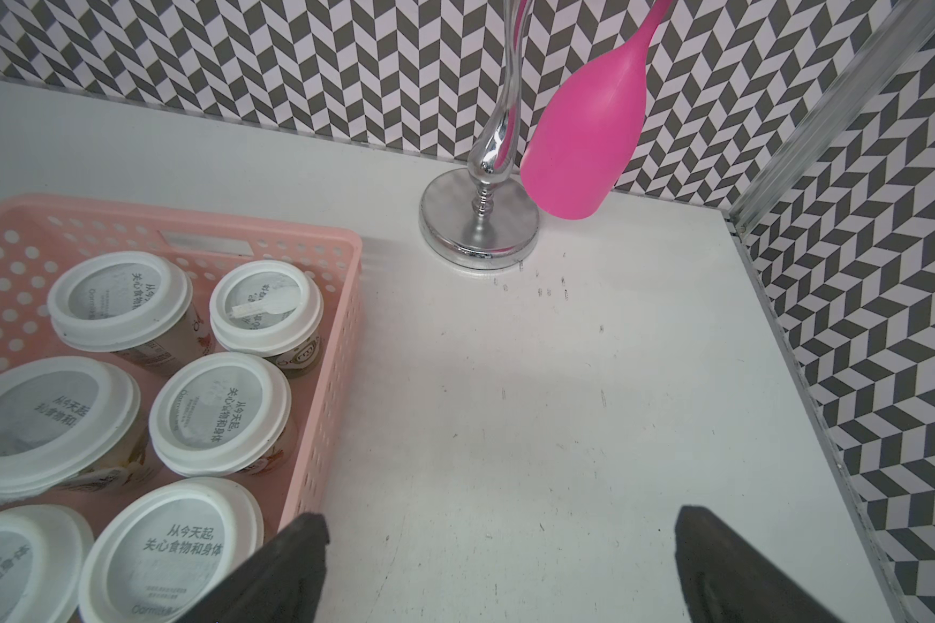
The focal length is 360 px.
Horizontally, the pale-pink basket located at (x=54, y=227) is offset from the gripper to the left.
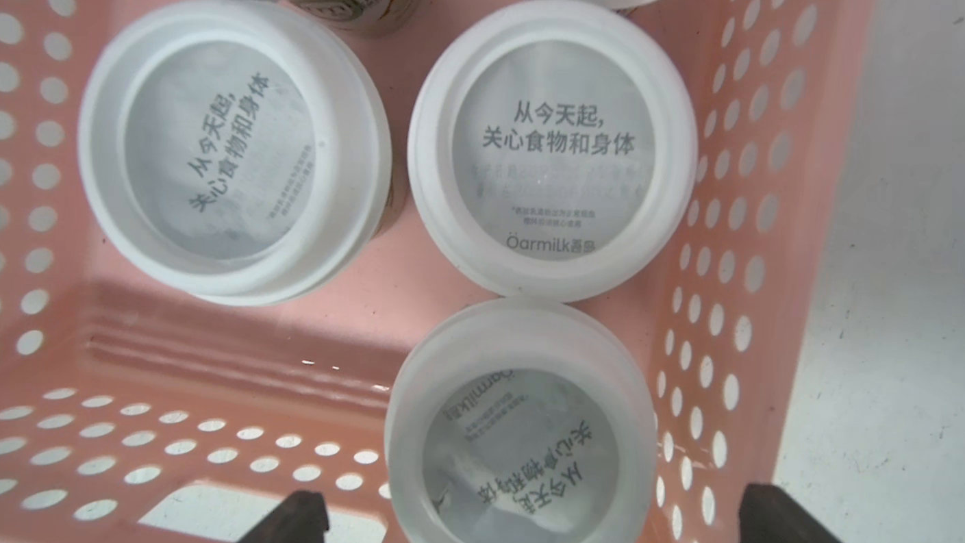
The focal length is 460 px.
Horizontally, the basket located at (x=33, y=390) is offset from the gripper to the left.
